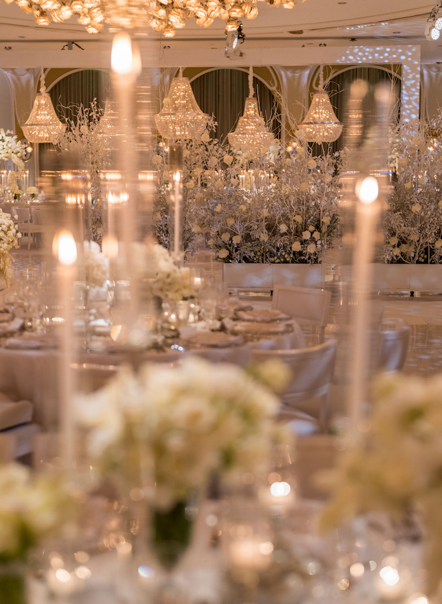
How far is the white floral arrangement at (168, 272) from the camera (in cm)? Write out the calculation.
Opposite edges: (134, 244), (193, 296)
Actual size ~ 33.4 cm
Apparent size = sqrt((193 - 134)**2 + (296 - 244)**2) = 79 px
Focal length ~ 620 px
Depth = focal length * actual size / apparent size = 620 * 33.4 / 79 = 262.1 cm
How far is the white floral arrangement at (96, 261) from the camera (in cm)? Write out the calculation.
Opposite edges: (91, 240), (95, 287)
Actual size ~ 20.0 cm
Apparent size = sqrt((95 - 91)**2 + (287 - 240)**2) = 47 px
Depth = focal length * actual size / apparent size = 620 * 20.0 / 47 = 263.8 cm
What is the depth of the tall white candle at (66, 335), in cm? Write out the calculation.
Opposite edges: (65, 230), (65, 465)
Actual size ~ 33.1 cm
Apparent size = 465 - 230 = 235 px
Depth = focal length * actual size / apparent size = 620 * 33.1 / 235 = 87.3 cm
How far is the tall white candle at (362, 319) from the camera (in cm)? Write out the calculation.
Opposite edges: (369, 175), (356, 429)
Actual size ~ 34.8 cm
Apparent size = sqrt((369 - 356)**2 + (429 - 175)**2) = 254 px
Depth = focal length * actual size / apparent size = 620 * 34.8 / 254 = 84.9 cm
